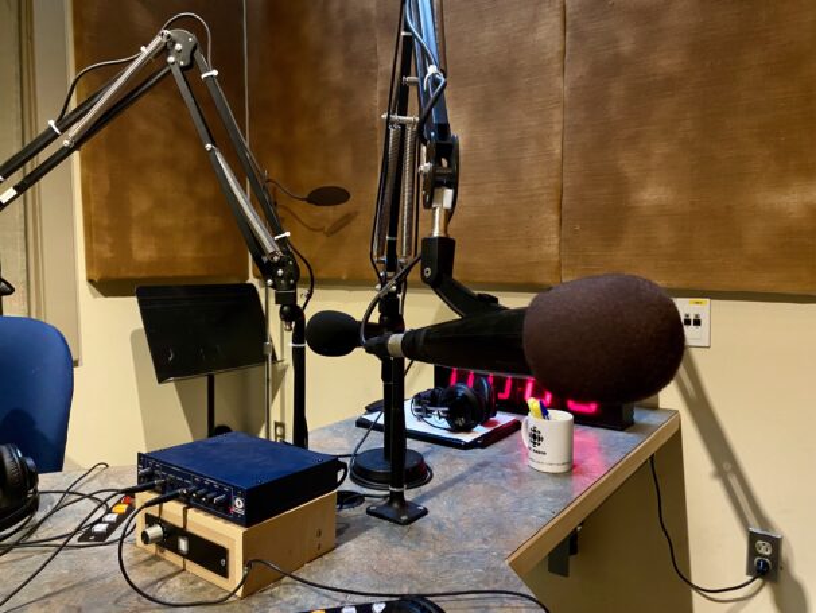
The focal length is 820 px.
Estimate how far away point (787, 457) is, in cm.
180.2
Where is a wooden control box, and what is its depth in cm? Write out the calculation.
Pixel: (237, 542)
Edge pixels: (136, 539), (334, 542)
Size in pixels = √((334 − 136)² + (542 − 539)²) = 198 px
True size ≈ 27.5 cm
Distance from the camera = focal length × true size ÷ size in pixels = 820 × 27.5 ÷ 198 = 113.9 cm
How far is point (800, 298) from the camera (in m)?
1.76
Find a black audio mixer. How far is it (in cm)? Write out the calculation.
Pixel: (240, 476)
Edge pixels: (138, 468), (337, 481)
Size in pixels = √((337 − 138)² + (481 − 468)²) = 199 px
True size ≈ 28.4 cm
Distance from the camera = focal length × true size ÷ size in pixels = 820 × 28.4 ÷ 199 = 117.0 cm
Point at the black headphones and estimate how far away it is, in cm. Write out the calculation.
Pixel: (457, 404)
Edge pixels: (411, 407), (494, 403)
Size in pixels = √((494 − 411)² + (407 − 403)²) = 83 px
True size ≈ 17.5 cm
Distance from the camera = focal length × true size ÷ size in pixels = 820 × 17.5 ÷ 83 = 172.9 cm
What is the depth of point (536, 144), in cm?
207.5
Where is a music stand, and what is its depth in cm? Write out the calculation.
Pixel: (202, 333)
Edge pixels: (139, 310), (265, 356)
Size in pixels = √((265 − 139)² + (356 − 310)²) = 134 px
True size ≈ 39.7 cm
Distance from the camera = focal length × true size ÷ size in pixels = 820 × 39.7 ÷ 134 = 242.9 cm
